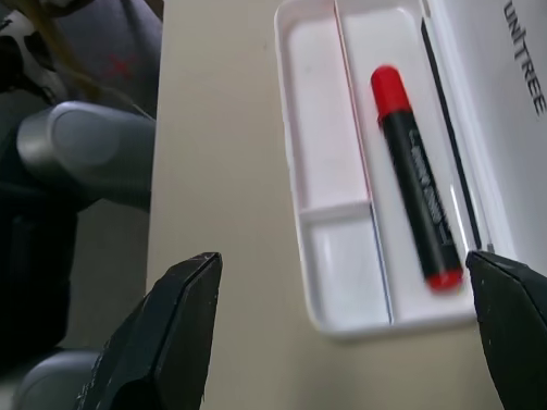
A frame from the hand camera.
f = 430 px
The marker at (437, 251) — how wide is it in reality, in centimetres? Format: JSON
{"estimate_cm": 1.7}
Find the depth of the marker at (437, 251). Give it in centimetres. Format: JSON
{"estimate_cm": 19.9}
